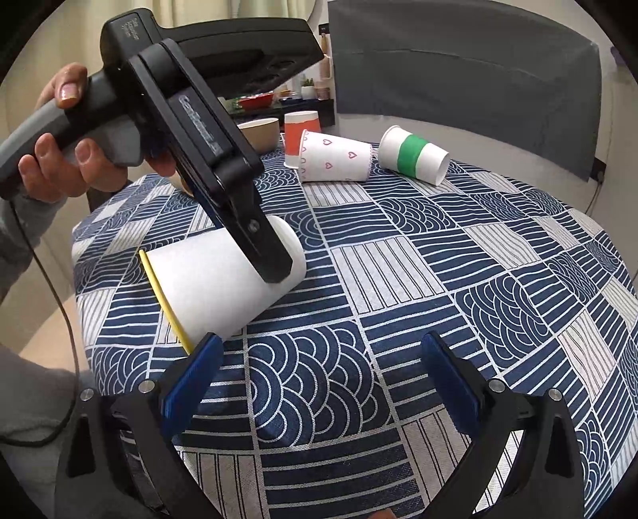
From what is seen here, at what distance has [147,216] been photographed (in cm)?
31.2

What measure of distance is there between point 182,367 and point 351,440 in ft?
0.287

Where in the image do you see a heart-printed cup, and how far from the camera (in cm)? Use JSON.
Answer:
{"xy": [336, 158], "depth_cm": 28.3}

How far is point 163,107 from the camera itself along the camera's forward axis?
2.37 inches

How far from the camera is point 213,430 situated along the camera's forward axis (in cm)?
10.4

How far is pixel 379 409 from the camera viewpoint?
11.2 cm

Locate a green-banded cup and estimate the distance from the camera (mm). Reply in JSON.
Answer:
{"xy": [414, 160], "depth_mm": 293}

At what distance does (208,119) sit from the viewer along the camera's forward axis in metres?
0.069

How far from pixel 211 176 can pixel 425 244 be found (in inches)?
7.55

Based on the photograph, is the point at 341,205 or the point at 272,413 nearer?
the point at 272,413

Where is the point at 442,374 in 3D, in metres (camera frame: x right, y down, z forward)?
(0.052, 0.045, 0.086)

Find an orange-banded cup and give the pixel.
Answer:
(299, 136)

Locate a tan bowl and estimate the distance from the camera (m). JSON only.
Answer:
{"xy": [259, 134], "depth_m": 0.426}

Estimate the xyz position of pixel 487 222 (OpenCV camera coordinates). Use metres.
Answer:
(0.201, -0.052, 0.237)

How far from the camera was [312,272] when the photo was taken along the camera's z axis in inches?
7.67

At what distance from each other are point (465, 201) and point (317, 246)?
0.216 metres

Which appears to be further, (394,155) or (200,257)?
(394,155)

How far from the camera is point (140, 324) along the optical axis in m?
0.159

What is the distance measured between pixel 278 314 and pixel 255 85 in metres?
0.162

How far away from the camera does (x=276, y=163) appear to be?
1.343 ft
